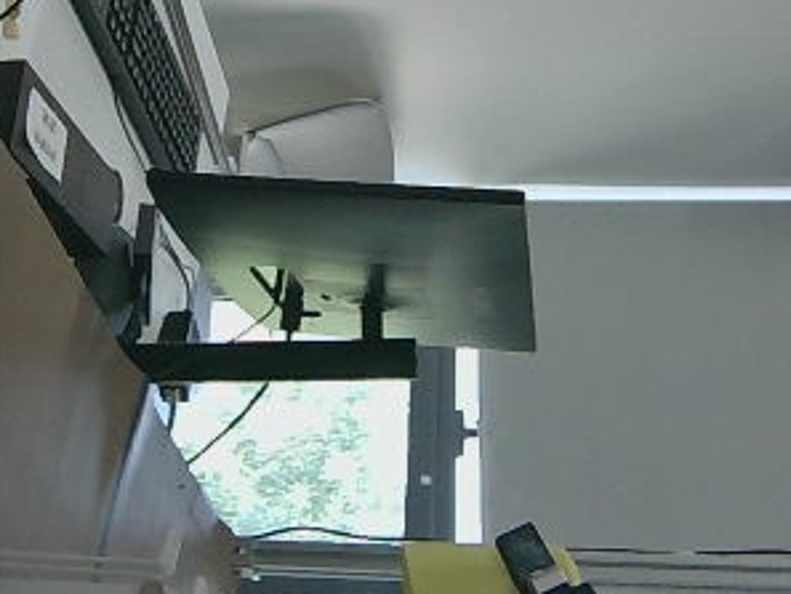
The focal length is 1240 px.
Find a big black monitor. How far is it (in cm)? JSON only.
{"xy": [392, 270], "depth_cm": 115.0}
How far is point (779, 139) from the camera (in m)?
2.660
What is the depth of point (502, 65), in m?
2.561
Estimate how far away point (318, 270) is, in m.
1.173
